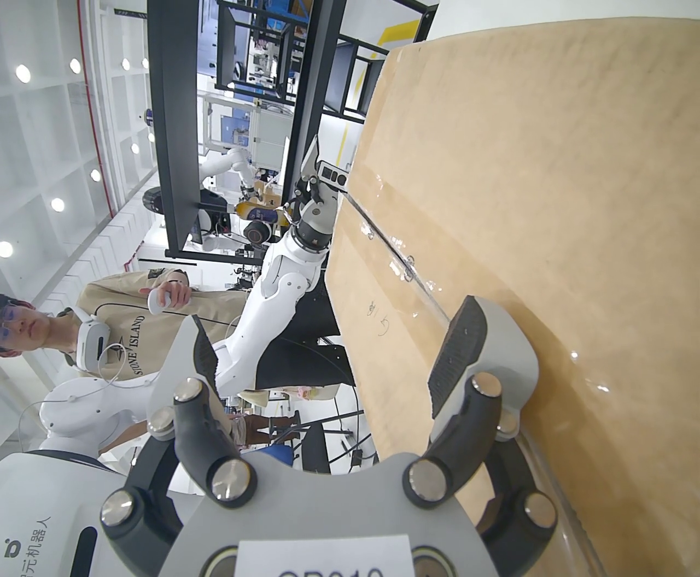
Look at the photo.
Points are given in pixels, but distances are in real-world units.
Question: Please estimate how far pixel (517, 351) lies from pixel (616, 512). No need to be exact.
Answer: 2 in.

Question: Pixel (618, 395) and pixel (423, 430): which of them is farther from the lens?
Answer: Pixel (423, 430).

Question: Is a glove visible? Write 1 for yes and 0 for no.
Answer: 0

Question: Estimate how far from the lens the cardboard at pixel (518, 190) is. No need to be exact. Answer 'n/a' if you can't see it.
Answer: 4 in.

